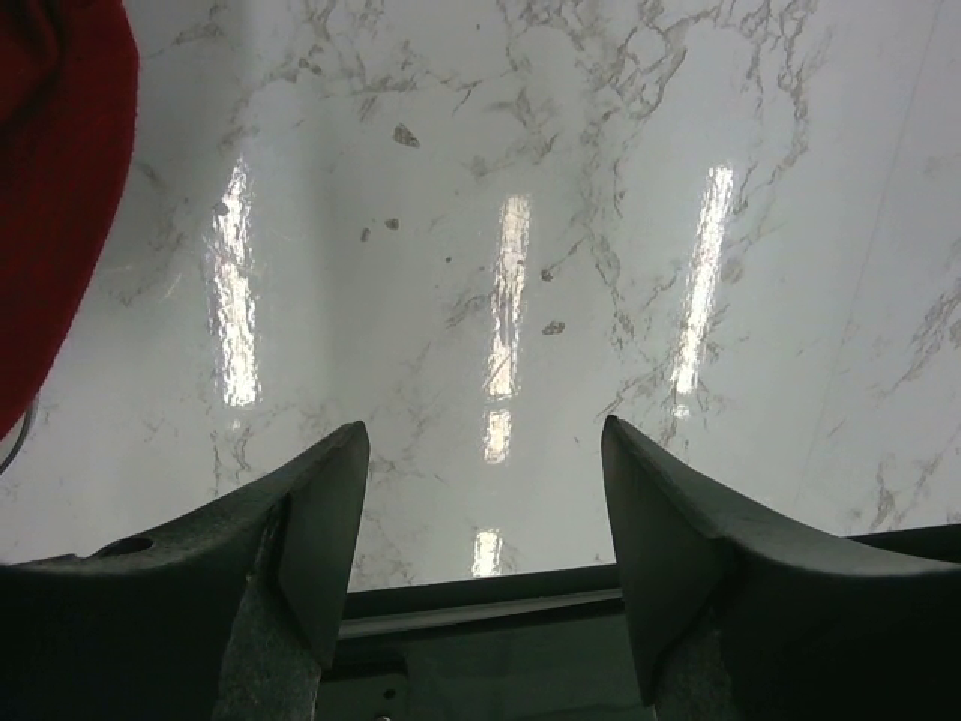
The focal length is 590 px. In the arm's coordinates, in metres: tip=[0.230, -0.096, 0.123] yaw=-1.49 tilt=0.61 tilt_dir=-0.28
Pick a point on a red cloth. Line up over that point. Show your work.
Red cloth: at (68, 51)
Spot straight below the gripper: (421, 327)
Error right in the picture ≈ -0.082 m
Error up in the picture ≈ 0.089 m
Picture right, in the arm's axes = (cos(yaw), sin(yaw)) = (cos(-1.49), sin(-1.49)) = (0.081, -0.997)
Picture up, in the arm's axes = (-sin(yaw), cos(yaw)) = (0.997, 0.081)
Move = error right × picture right + error up × picture up = -0.082 × (0.081, -0.997) + 0.089 × (0.997, 0.081) = (0.082, 0.089) m
Target = tip + move = (0.230, -0.096) + (0.082, 0.089) = (0.312, -0.007) m
Length of the move = √(0.082² + 0.089²) = 0.121 m
Lined up before the move (within 0.02 m)? 0.121 ≥ 0.02, so no
